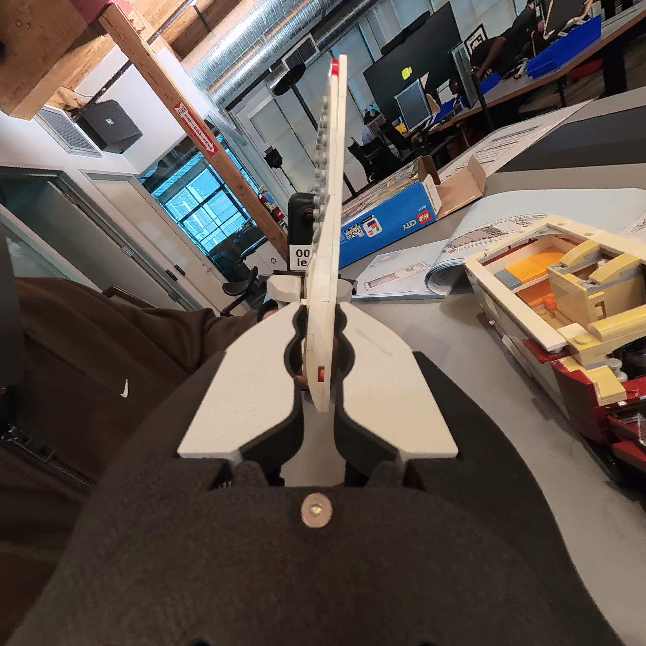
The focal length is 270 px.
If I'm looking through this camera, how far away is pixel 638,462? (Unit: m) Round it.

About 0.10 m from the camera.

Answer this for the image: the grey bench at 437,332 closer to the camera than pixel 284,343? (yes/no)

No.

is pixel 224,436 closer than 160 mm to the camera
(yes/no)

Yes.

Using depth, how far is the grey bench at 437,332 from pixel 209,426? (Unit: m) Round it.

roughly 0.25 m

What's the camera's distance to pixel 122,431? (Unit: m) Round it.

Roughly 0.27 m from the viewpoint.

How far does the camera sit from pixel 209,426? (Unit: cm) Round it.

It's roughly 7 cm from the lens.

